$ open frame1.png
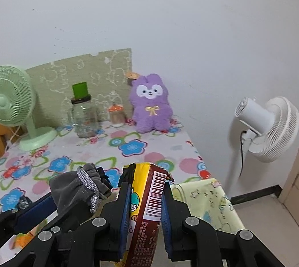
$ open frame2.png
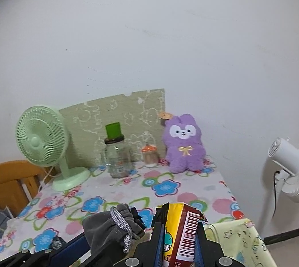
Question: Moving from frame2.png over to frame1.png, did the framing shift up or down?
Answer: down

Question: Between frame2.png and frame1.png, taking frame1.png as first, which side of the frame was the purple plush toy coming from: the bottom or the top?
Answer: the top

